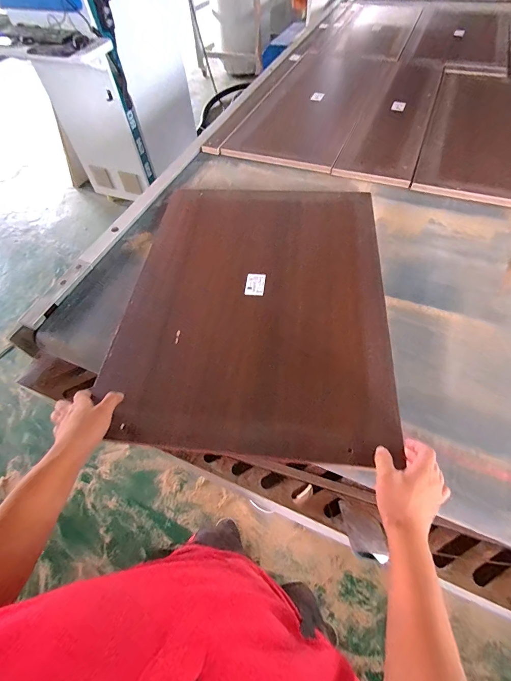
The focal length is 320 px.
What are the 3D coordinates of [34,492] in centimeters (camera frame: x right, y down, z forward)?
(-27.6, 19.0, 39.5)

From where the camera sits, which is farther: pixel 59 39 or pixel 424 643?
pixel 59 39

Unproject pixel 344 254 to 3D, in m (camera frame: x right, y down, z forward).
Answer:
(0.208, -0.202, 0.742)

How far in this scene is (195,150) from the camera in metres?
1.053

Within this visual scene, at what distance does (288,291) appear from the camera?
699 mm

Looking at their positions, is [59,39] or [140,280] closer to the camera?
[140,280]

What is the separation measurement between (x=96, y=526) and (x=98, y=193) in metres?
2.133

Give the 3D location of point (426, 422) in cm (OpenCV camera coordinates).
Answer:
(29.4, 14.1, 54.5)

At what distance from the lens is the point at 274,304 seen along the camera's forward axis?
0.686 metres

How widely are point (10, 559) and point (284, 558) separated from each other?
1159mm

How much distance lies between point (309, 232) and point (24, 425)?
160.8 cm

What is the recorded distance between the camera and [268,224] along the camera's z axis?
82.5 centimetres

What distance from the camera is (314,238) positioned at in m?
0.775

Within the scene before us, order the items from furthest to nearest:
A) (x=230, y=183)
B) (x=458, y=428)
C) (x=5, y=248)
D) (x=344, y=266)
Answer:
(x=5, y=248), (x=230, y=183), (x=344, y=266), (x=458, y=428)

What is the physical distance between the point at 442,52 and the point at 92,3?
5.268 ft

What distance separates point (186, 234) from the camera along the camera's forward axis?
2.703 feet

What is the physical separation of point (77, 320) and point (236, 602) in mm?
630

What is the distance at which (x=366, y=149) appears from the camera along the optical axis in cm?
99.7

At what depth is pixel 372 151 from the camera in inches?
38.90

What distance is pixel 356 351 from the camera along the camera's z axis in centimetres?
61.0

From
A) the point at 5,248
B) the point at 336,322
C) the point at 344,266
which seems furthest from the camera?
the point at 5,248

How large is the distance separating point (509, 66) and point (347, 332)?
1.573m

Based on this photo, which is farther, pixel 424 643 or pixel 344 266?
pixel 344 266
